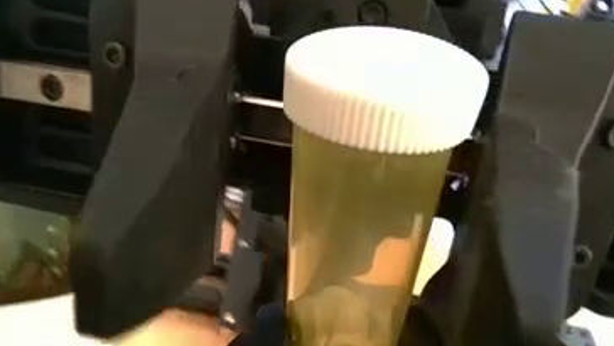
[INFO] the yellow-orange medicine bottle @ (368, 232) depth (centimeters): 8.0
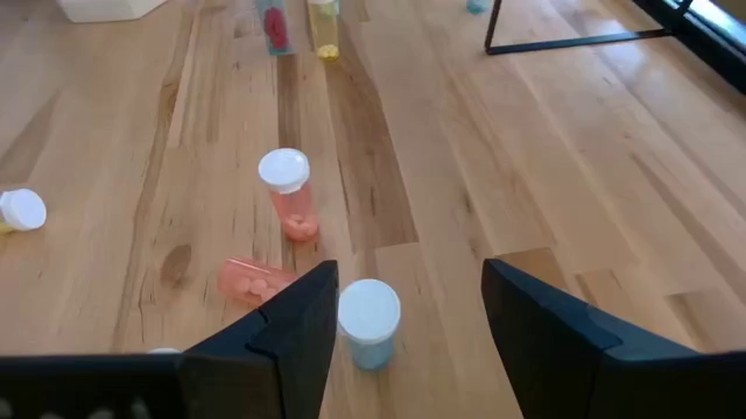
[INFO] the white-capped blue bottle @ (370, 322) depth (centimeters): 15.1
